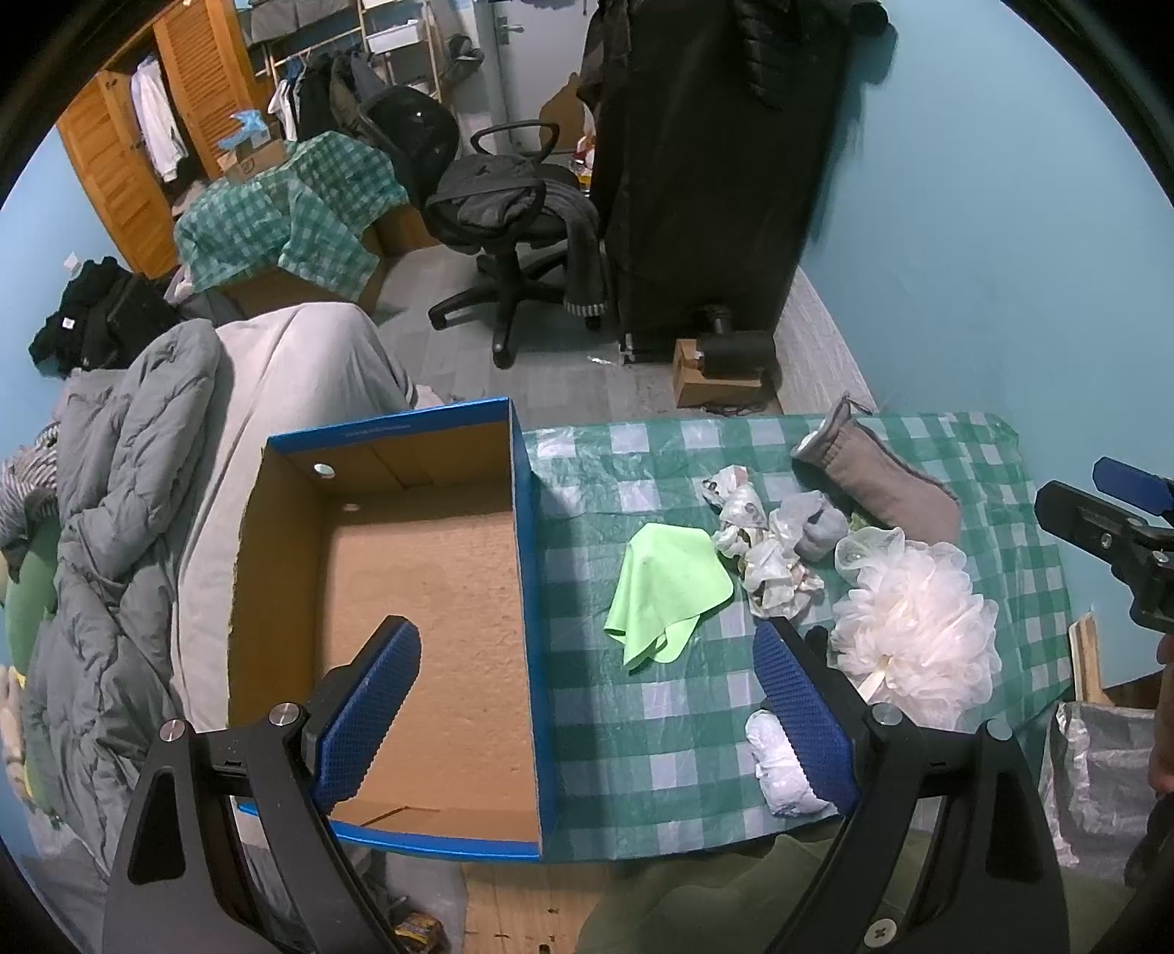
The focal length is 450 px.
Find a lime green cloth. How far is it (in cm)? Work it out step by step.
Pixel: (668, 588)
Edge pixels: (616, 640), (709, 536)
Span in the image = √((709 - 616)² + (640 - 536)²) = 140 px
Real span ≈ 11.6 cm
Depth = focal length × real span / span in the image = 450 × 11.6 / 140 = 37.3 cm
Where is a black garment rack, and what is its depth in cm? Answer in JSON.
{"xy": [698, 147], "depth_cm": 71.2}
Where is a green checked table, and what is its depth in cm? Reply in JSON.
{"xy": [661, 734], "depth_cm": 31.5}
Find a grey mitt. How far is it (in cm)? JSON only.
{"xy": [881, 478], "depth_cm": 33.9}
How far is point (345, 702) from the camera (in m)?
0.073
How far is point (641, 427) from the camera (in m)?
0.436
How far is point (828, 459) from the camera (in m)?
0.357
